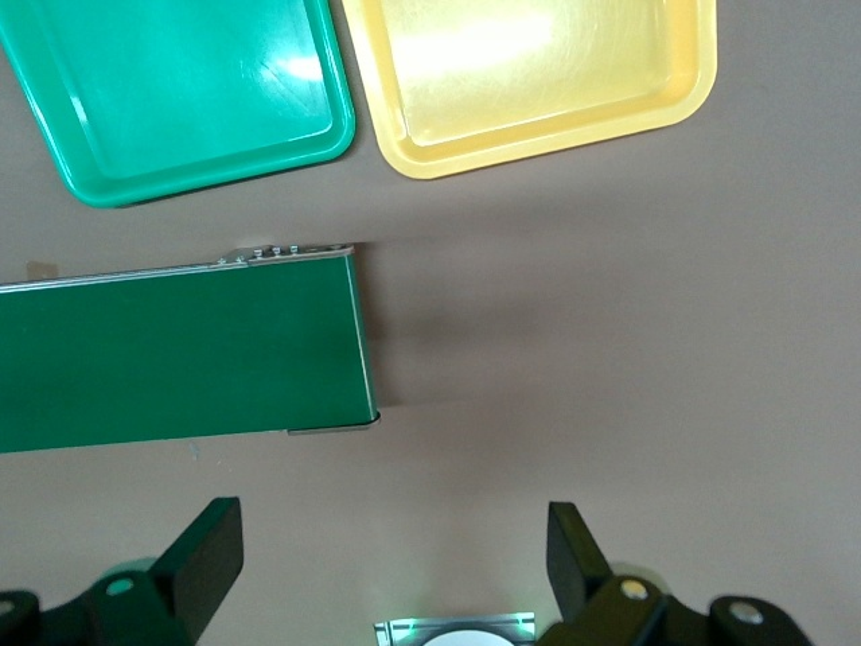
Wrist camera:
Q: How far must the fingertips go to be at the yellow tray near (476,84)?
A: Roughly 36.6cm
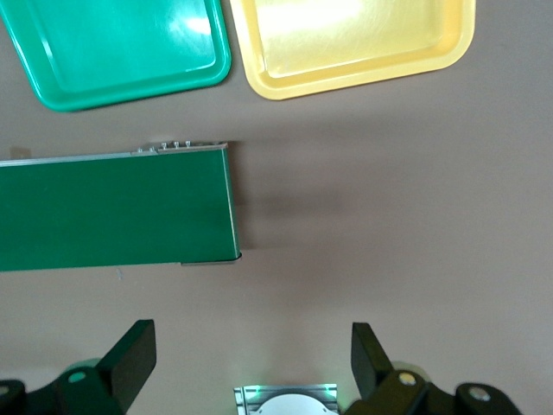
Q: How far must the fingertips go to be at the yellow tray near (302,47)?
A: Roughly 35.9cm
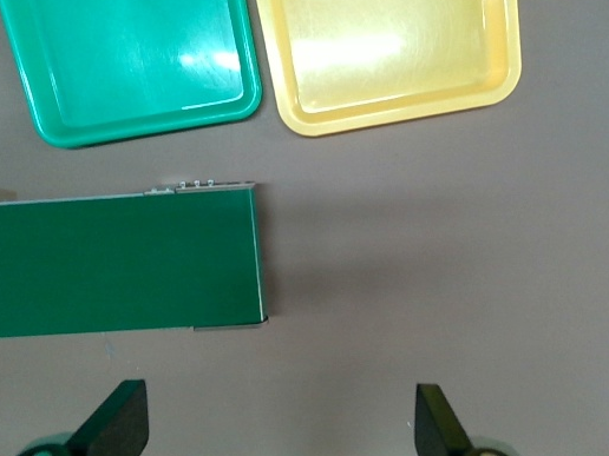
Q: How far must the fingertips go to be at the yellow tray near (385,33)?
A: Roughly 44.4cm
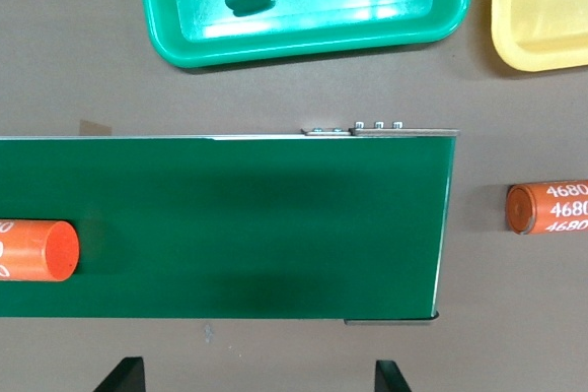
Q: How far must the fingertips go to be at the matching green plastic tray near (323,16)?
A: Roughly 28.7cm
